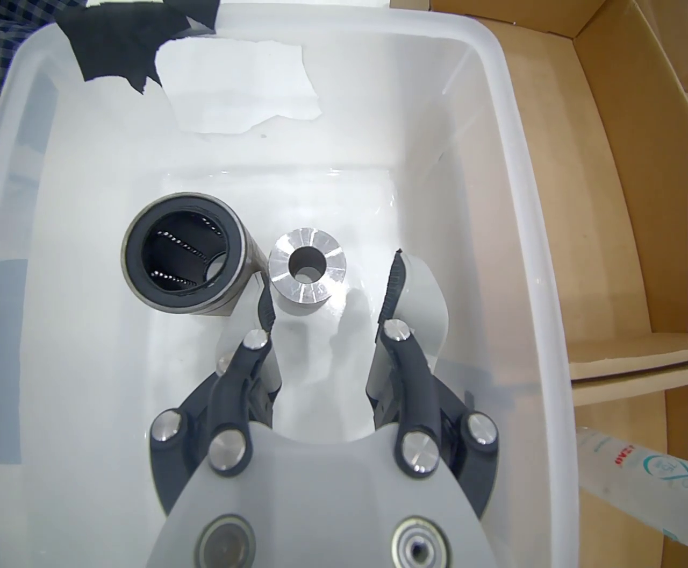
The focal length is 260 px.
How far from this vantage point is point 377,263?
7.09 inches

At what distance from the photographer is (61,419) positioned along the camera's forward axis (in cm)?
10.7

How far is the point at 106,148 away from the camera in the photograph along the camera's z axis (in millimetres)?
135

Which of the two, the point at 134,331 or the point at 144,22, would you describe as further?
the point at 134,331

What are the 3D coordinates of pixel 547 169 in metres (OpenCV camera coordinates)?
(0.177, -0.085, 0.202)

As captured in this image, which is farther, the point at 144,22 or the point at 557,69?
the point at 557,69

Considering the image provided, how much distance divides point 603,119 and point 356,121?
259 mm

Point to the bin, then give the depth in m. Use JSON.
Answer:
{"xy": [515, 215], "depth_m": 0.088}

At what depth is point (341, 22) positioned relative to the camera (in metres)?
0.097

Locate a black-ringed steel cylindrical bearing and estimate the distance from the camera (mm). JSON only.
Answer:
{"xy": [183, 252], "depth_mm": 130}

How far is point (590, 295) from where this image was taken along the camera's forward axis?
185 mm

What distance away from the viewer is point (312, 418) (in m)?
0.159

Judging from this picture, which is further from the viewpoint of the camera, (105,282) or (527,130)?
(527,130)

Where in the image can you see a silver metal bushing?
(306, 270)

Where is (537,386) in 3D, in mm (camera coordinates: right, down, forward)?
(67, 38, 80)

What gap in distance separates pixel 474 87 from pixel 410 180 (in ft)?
0.235

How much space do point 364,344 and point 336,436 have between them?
6.0cm

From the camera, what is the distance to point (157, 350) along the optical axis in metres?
0.158

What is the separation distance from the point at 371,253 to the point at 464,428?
0.128 metres

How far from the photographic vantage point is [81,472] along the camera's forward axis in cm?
11.6
